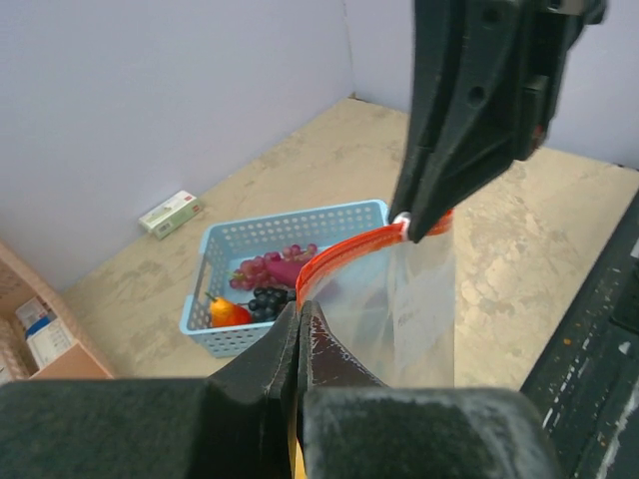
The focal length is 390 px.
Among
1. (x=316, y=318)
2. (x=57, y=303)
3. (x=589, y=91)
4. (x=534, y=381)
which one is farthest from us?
(x=589, y=91)

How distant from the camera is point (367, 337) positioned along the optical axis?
0.639ft

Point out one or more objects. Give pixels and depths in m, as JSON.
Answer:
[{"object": "blue basket", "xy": [300, 216], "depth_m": 0.628}, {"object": "red-orange fruit", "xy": [228, 313], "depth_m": 0.532}, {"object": "maroon sweet potato", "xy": [285, 270], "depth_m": 0.576}]

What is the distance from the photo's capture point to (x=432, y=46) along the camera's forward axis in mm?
185

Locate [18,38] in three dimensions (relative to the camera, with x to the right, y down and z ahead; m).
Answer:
(-0.437, -0.292, 0.550)

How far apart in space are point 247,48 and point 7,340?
26.63 inches

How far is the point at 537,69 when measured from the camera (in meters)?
0.189

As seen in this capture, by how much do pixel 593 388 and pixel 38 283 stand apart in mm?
785

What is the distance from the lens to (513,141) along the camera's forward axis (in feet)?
0.692

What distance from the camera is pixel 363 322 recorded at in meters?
0.192

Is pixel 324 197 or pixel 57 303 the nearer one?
pixel 57 303

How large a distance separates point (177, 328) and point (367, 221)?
349 mm

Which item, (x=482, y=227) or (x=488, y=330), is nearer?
(x=488, y=330)

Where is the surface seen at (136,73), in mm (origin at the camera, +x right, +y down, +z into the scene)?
(-330, -297, 674)

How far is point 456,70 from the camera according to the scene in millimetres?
190

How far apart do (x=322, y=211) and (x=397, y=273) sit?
16.34 inches

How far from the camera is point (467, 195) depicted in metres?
0.223

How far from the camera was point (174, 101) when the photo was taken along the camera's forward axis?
0.740 metres
